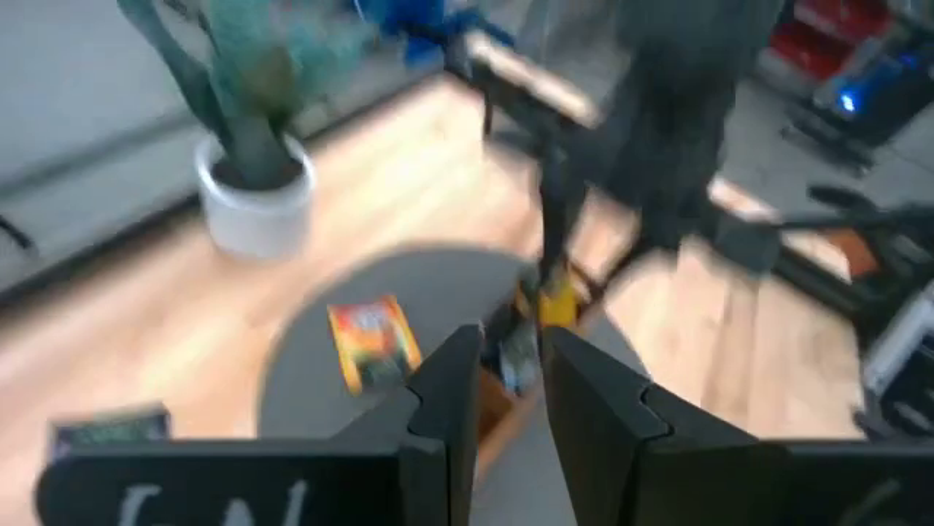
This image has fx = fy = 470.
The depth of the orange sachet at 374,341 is 16.4 in.
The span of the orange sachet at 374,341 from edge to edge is 2.6 in.
